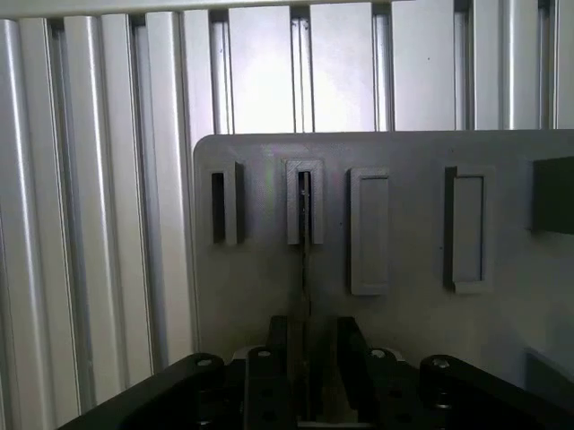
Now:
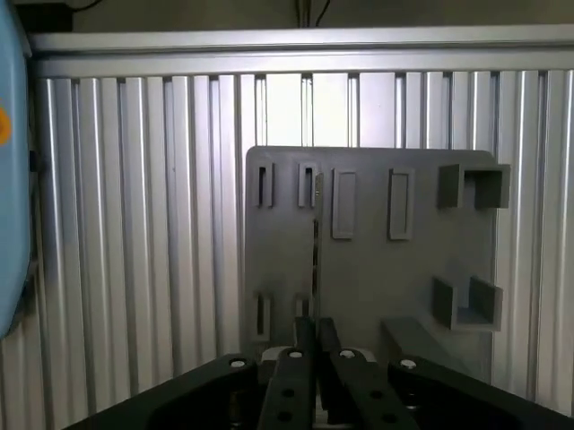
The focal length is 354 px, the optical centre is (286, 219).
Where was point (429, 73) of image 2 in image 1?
[513, 2]
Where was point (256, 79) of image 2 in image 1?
[213, 19]
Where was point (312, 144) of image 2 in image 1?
[311, 127]
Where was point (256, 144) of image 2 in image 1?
[214, 127]
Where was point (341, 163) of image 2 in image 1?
[362, 160]
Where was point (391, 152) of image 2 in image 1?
[451, 138]
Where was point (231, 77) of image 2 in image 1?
[168, 15]
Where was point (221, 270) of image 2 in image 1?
[162, 345]
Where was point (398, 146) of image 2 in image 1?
[462, 123]
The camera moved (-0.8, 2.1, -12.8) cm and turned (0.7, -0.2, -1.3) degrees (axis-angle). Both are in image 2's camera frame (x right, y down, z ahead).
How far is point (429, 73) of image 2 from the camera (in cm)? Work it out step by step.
Same point in image 1: (513, 2)
Lens distortion: small
Without the rotation = (513, 2) rotated by (-0.7, 0.2, 1.3) degrees = (518, 13)
Shift in x = 518 - 429 = 89 px
Pixels from centre = 518 - 286 = 232 px
Depth = (focal length * move right - pixels from centre * move ahead) / shift = (354 * (-0.8) - 232 * (-12.8)) / 89 = (-283.2 - (-2969.6)) / 89 = 2686.4 / 89 = 30.2 cm
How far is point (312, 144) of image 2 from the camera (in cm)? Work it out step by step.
Same point in image 1: (311, 127)
Lens distortion: small
Without the rotation = (311, 127) rotated by (-0.7, 0.2, 1.3) degrees = (314, 132)
Shift in y = 132 - 144 = -12 px
Pixels from centre = 132 - 219 = -87 px
Depth = (focal length * move down - pixels from centre * move ahead) / shift = (354 * 2.1 - (-87) * (-12.8)) / (-12) = (743.4 - 1113.6) / (-12) = -370.2 / (-12) = 30.8 cm
